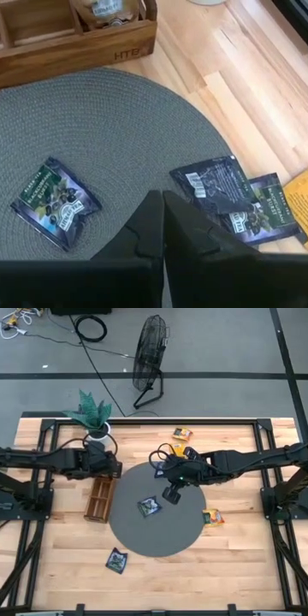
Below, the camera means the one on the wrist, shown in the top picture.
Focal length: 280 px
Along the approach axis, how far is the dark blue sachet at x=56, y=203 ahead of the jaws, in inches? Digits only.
5.3

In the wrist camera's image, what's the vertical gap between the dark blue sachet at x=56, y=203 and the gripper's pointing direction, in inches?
3.2 down

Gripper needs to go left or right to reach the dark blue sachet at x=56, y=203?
left

